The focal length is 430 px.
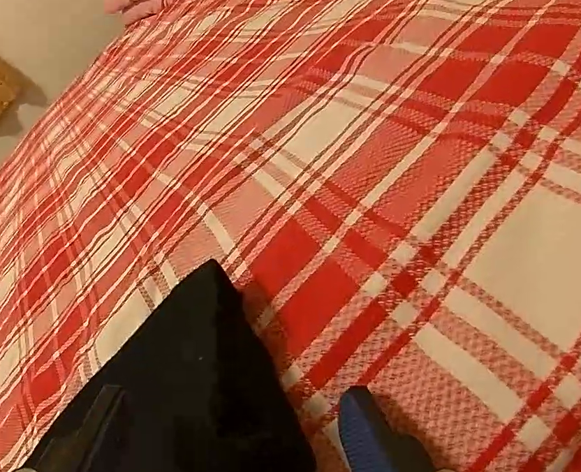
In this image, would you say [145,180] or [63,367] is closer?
[63,367]

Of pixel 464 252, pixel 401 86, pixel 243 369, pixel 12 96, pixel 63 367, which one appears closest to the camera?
pixel 464 252

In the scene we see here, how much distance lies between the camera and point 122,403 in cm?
10.2

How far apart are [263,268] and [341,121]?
9.8 cm

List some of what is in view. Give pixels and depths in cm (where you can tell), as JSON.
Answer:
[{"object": "plaid cover", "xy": [471, 192], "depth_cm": 14.3}, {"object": "pants", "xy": [198, 401]}]

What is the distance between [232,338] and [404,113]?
133 mm

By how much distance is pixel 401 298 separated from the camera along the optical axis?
0.447 feet

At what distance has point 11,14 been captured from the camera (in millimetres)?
1635

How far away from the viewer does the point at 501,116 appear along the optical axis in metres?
0.156

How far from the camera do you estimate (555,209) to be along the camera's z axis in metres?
0.120

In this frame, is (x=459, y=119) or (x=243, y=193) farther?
(x=243, y=193)

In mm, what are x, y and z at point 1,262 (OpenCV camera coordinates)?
(-443, 32, 553)

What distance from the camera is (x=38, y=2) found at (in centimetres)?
168.6

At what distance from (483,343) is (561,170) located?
0.067 metres

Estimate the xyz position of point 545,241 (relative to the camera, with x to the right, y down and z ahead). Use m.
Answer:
(0.080, -0.001, 0.117)

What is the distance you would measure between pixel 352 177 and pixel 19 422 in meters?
0.311

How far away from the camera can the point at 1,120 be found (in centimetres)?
182.5

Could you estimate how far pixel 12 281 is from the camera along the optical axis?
477 mm
